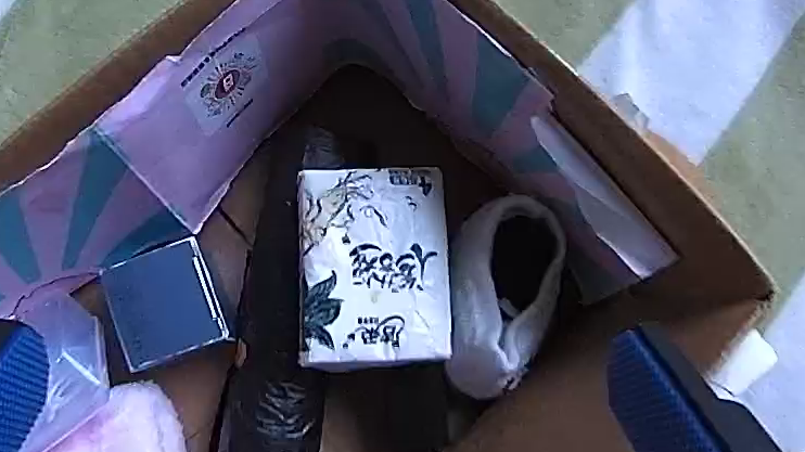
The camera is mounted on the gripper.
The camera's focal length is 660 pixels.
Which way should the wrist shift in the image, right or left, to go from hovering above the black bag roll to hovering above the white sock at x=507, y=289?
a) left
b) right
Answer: b
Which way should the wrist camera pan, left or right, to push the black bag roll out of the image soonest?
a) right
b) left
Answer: a
